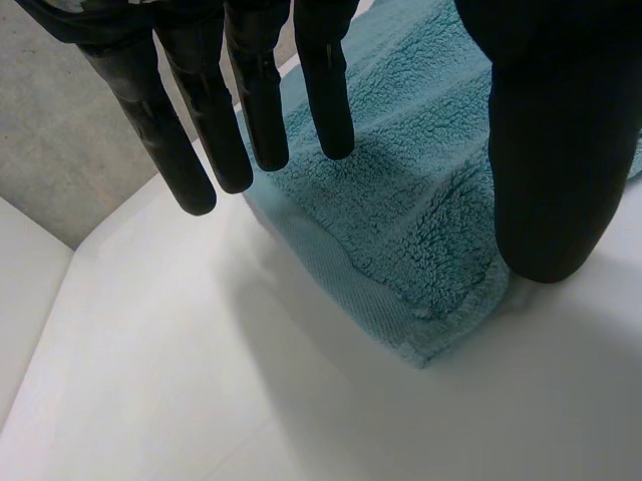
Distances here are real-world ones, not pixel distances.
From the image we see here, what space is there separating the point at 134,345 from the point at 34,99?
45.2 cm

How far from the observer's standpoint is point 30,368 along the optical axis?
0.321 meters

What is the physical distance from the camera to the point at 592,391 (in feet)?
0.252

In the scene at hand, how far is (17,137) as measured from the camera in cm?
50.8

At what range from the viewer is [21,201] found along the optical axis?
53.3 cm

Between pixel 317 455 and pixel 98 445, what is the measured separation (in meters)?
0.129

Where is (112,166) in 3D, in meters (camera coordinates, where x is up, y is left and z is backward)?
(0.111, 0.301, -0.563)

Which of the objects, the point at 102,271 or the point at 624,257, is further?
the point at 102,271

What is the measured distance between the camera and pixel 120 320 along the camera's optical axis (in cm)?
26.7

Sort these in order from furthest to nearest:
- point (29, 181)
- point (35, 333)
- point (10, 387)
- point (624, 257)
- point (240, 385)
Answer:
point (29, 181) → point (35, 333) → point (10, 387) → point (240, 385) → point (624, 257)

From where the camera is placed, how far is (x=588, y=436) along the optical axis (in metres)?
0.072

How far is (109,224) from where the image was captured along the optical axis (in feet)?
1.733

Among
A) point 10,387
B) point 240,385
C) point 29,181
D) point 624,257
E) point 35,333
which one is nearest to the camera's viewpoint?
point 624,257

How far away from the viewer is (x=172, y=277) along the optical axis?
0.861 ft

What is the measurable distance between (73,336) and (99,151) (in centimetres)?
33.8

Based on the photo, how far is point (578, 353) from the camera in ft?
0.271

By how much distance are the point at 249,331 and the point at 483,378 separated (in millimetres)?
99

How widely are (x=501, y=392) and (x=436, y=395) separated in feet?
0.049

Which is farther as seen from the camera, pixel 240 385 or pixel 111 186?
pixel 111 186

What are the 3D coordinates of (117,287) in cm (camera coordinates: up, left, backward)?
(-3.6, 16.8, -32.1)

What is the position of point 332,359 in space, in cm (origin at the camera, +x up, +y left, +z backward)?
(-3.6, -0.3, -12.4)

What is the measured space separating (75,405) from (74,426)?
19 mm

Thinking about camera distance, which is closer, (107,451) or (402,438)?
(402,438)
